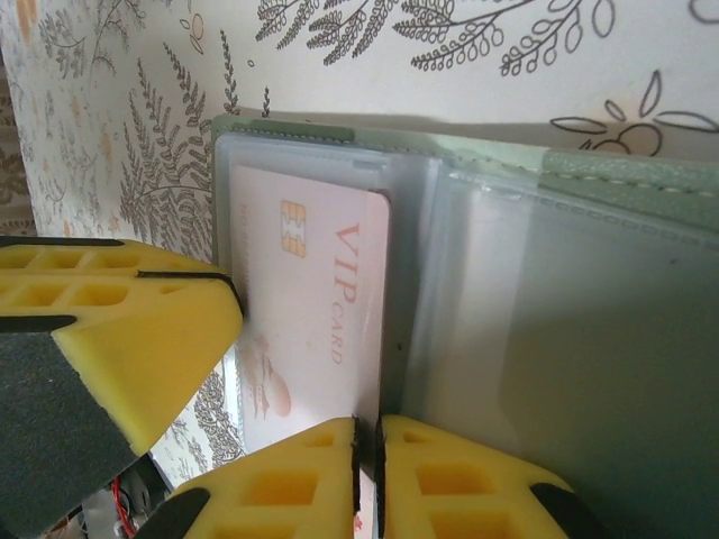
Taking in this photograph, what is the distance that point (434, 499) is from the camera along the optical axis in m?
0.06

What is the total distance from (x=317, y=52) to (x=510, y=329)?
0.237 ft

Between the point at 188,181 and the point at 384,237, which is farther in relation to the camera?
the point at 188,181

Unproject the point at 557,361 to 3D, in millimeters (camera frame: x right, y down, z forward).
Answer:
(30, 14, 67)

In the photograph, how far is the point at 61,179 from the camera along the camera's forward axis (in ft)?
1.09

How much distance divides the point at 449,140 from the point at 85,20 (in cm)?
23.0

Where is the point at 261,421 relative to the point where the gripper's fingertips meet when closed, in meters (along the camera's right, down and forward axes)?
(-0.031, 0.009, 0.035)

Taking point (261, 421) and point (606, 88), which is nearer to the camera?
point (606, 88)

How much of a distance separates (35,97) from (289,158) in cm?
36.5

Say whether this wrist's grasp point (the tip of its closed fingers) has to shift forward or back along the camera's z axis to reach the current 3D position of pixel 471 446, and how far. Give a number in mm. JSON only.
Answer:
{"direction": "back", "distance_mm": 18}

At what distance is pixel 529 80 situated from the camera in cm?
6.5

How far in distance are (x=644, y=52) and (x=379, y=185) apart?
0.04 metres

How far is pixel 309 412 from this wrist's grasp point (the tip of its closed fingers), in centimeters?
2.0

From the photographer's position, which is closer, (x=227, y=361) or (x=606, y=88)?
(x=606, y=88)

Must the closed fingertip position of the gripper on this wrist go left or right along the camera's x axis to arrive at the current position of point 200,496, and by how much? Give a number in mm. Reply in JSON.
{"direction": "left", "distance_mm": 25}

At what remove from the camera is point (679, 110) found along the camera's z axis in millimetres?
53

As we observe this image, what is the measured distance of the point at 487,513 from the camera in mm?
59

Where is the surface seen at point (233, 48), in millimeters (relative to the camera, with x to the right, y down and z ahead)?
(-36, -62, 122)

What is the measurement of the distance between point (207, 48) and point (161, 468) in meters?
0.25

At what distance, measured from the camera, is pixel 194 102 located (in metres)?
0.15

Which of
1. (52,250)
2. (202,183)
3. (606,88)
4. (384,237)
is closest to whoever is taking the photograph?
(606,88)

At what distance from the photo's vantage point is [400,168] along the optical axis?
7.7 cm

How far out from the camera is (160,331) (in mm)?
96

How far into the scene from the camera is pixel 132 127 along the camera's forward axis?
194mm

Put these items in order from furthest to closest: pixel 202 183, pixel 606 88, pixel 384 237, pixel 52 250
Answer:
pixel 202 183 > pixel 52 250 > pixel 384 237 > pixel 606 88

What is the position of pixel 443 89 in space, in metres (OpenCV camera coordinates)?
(0.014, -0.031, 0.076)
